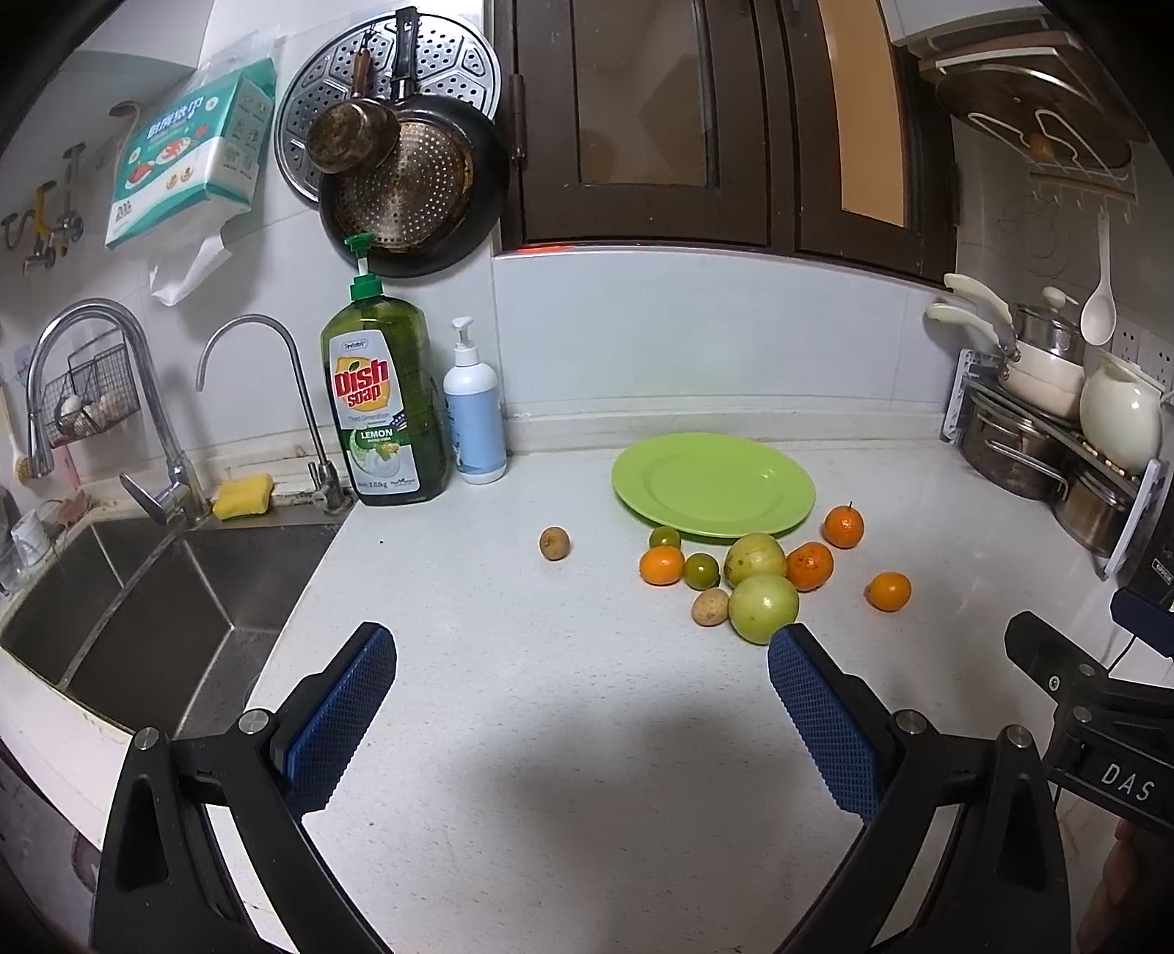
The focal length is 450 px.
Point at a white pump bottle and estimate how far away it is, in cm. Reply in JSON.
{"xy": [475, 412], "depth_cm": 46.5}
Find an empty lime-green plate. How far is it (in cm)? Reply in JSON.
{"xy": [714, 485], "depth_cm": 48.2}
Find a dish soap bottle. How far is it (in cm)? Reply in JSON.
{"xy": [382, 412], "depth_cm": 41.9}
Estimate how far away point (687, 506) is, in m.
0.446
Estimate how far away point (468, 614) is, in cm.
33.8
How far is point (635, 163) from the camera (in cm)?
47.3
